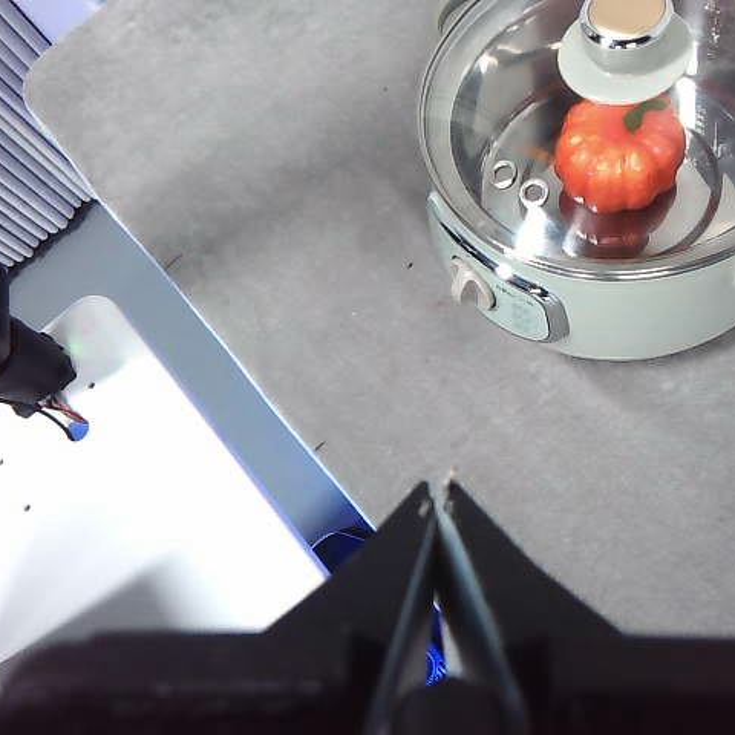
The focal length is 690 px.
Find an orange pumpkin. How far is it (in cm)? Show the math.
Pixel: (617, 152)
Opposite edges: (556, 160), (684, 150)
Size in pixels = √((684 - 556)² + (160 - 150)²) = 128 px
Real size ≈ 7.8 cm
Depth = focal length × real size / size in pixels = 690 × 7.8 / 128 = 42.0 cm
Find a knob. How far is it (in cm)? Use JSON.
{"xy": [464, 276], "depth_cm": 42.3}
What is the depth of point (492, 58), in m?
0.465
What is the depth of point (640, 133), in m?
0.421
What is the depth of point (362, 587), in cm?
8.8
